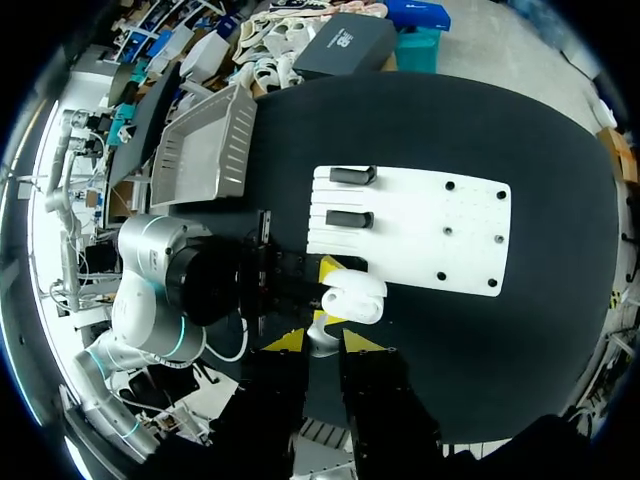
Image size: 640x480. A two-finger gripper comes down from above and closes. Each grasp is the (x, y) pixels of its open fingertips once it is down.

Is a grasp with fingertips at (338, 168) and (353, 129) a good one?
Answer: No

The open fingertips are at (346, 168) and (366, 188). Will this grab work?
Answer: No

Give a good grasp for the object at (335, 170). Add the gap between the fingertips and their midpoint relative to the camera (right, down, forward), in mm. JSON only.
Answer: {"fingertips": [[355, 193], [357, 164]], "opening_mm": 43, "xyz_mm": [44, -101, 280]}

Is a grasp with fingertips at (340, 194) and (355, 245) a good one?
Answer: Yes

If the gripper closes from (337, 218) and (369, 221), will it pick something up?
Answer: No

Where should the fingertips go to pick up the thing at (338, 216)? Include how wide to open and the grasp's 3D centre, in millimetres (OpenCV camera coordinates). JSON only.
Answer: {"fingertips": [[351, 235], [354, 205]], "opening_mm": 42, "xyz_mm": [39, -43, 286]}

